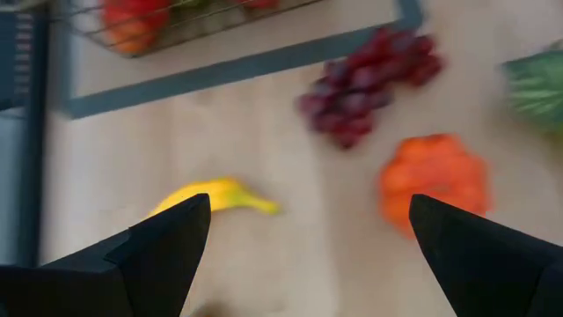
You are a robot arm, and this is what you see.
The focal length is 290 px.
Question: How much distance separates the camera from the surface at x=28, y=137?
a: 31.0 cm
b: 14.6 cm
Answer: a

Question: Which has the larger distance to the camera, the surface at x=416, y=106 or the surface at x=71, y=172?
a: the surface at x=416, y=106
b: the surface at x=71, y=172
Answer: b

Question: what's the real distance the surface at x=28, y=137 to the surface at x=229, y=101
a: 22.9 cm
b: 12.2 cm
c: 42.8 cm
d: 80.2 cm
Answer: a

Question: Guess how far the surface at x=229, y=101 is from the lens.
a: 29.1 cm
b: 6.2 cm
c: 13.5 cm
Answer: a

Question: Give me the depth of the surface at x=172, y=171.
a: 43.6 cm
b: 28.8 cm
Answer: b

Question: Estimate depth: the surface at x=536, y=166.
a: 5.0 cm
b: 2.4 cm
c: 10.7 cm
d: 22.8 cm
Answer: d

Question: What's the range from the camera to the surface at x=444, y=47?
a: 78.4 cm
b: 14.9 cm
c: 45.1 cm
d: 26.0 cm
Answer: d

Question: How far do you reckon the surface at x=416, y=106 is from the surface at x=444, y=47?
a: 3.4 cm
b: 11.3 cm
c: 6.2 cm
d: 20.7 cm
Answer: c

